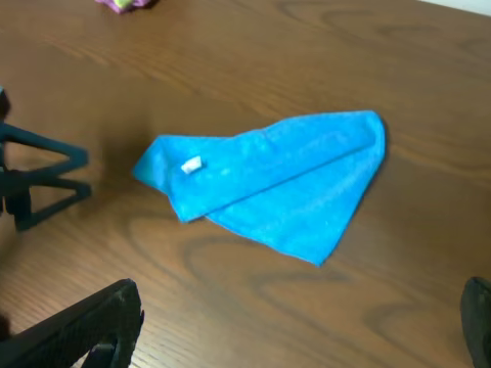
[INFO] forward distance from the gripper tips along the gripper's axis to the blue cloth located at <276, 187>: 32.0 centimetres
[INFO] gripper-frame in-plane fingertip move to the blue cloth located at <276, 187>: 2.7 centimetres left and 11.5 centimetres down
